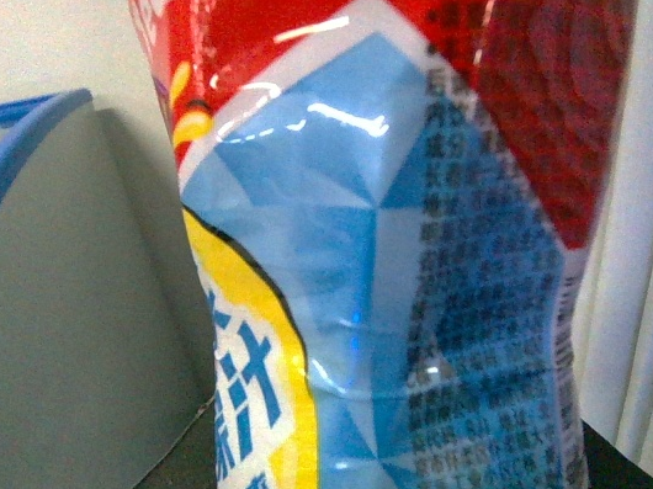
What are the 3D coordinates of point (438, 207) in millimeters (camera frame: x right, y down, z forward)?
(14, -5, 61)

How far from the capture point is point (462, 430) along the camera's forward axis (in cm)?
6.3

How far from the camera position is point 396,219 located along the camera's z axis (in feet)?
0.198

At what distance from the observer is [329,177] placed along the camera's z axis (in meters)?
0.061

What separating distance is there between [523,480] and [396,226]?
0.038 m

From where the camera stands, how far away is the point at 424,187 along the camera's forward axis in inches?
2.38

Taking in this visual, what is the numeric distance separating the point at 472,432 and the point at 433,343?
0.042ft

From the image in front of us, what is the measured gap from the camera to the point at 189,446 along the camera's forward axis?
0.070 metres

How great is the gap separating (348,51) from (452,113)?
0.048 feet

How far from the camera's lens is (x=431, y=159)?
6.0 cm

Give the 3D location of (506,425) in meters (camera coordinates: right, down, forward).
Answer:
(0.024, 0.024, 0.065)

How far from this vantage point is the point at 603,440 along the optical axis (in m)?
0.070

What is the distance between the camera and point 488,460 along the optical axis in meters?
0.064

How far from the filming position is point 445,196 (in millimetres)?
61

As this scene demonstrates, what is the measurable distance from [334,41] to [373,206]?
0.80 inches

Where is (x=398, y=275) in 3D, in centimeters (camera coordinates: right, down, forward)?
(0.9, 0.4, 6.2)
